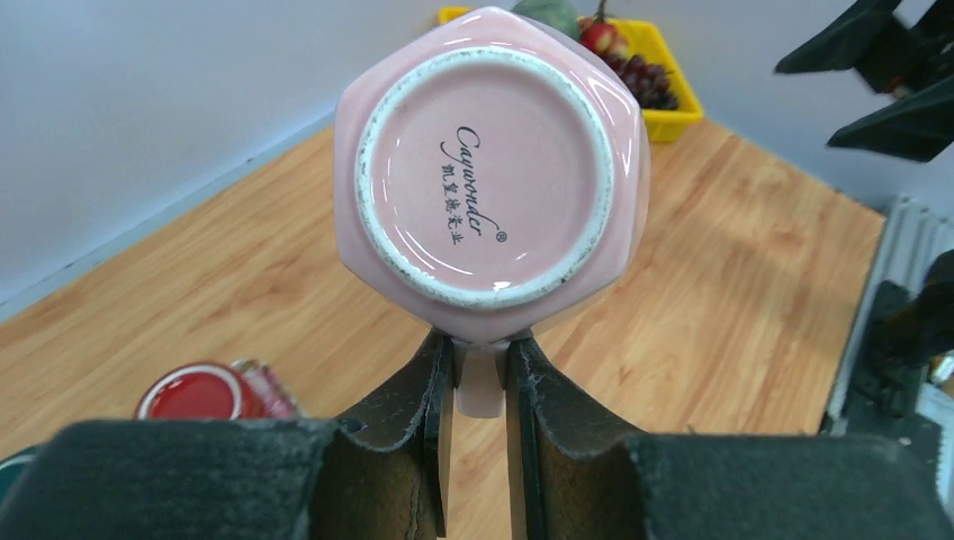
Operator: Which side of the image would the yellow fruit bin located at (667, 123) move toward on its way to the pink mug, the left or the right?
A) right
B) left
Robot: B
Operator: Is the width of the pink mug small enough for fingers that open to 0.1 meters?
A) No
B) Yes
Robot: B
Operator: depth check: moving the yellow fruit bin located at (667, 123) to the pink mug, does it go closer to the camera or farther from it?
A) farther
B) closer
Robot: B
